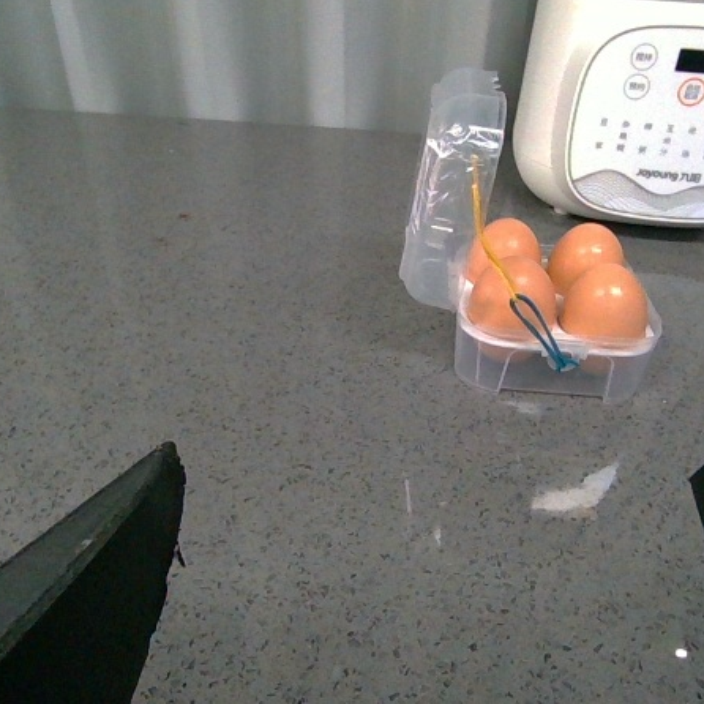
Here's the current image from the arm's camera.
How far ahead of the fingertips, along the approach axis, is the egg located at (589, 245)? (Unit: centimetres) Close to 23.5 centimetres.
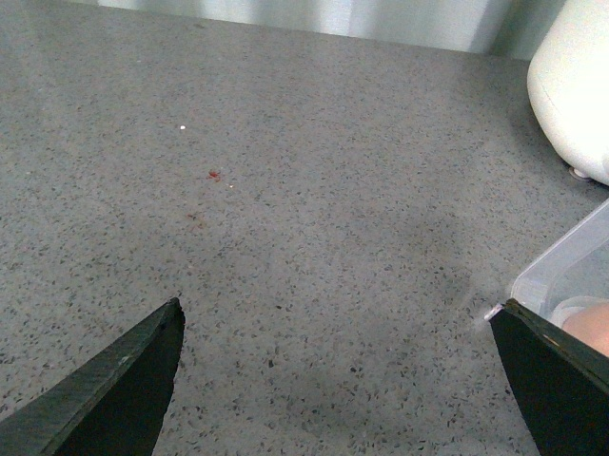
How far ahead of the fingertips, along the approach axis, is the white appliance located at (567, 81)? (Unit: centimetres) Close to 23.3 centimetres.
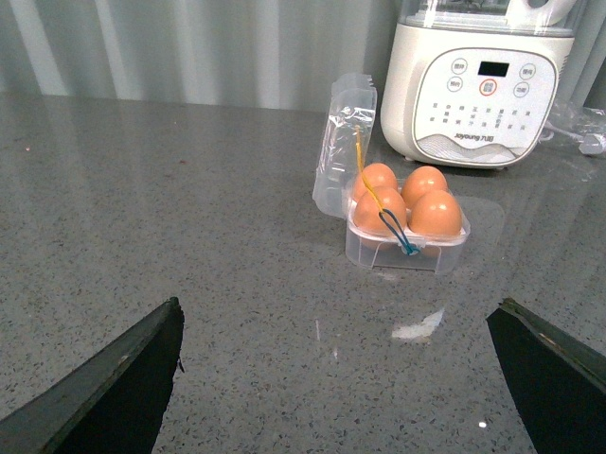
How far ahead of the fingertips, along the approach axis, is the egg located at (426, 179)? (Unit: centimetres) Close to 23.5 centimetres.
